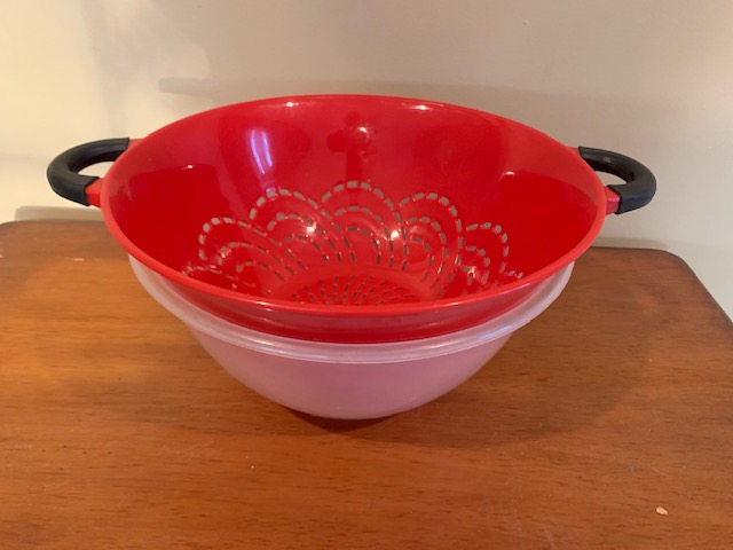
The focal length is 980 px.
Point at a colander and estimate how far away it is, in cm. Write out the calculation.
Location: (351, 210)
Endpoints: (53, 187), (648, 201)
Size in pixels = √((648 − 53)² + (201 − 187)²) = 595 px
Real size ≈ 36.8 cm
Depth = focal length × real size ÷ size in pixels = 980 × 36.8 ÷ 595 = 60.6 cm
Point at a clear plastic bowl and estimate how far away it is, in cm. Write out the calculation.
Location: (351, 363)
Endpoints: (144, 288), (536, 315)
Size in pixels = √((536 − 144)² + (315 − 288)²) = 393 px
Real size ≈ 19.0 cm
Depth = focal length × real size ÷ size in pixels = 980 × 19.0 ÷ 393 = 47.4 cm
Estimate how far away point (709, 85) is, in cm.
64.9
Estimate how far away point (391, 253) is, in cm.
65.0
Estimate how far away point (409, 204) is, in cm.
64.0
